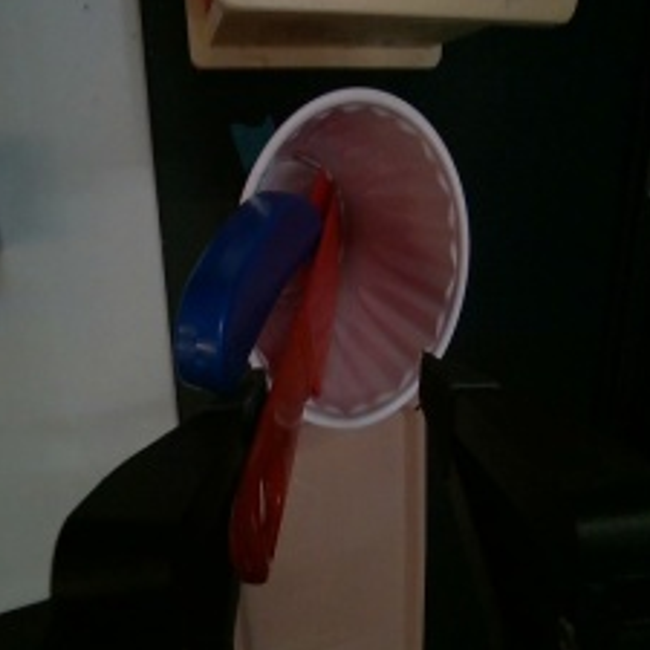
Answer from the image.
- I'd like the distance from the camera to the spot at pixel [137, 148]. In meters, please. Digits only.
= 0.245
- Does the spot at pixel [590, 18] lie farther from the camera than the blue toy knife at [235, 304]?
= yes
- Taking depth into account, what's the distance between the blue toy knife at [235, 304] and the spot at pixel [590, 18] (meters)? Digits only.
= 0.327
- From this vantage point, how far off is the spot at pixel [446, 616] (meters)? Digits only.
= 0.401
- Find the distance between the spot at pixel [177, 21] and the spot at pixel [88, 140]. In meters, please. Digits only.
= 0.067
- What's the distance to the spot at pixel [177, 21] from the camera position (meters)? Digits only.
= 0.240
